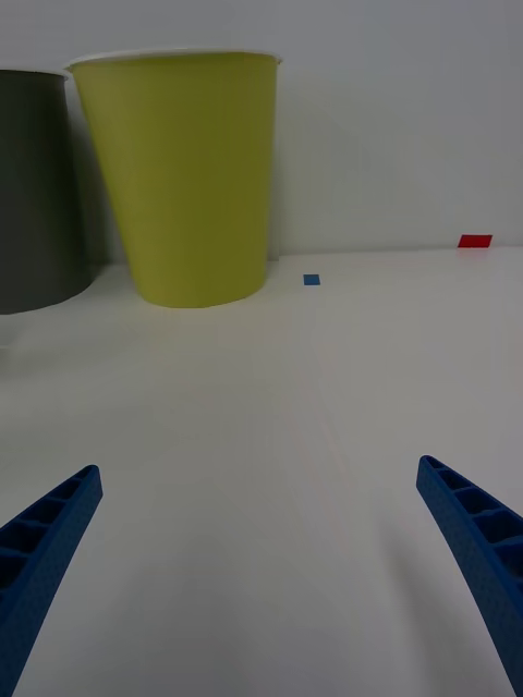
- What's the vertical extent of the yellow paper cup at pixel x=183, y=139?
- Its top is 22.4 centimeters up.
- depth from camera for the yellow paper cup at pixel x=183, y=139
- Somewhere near 37.3 centimeters.
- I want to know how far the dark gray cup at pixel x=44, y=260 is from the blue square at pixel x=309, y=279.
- Close to 30.4 centimeters.
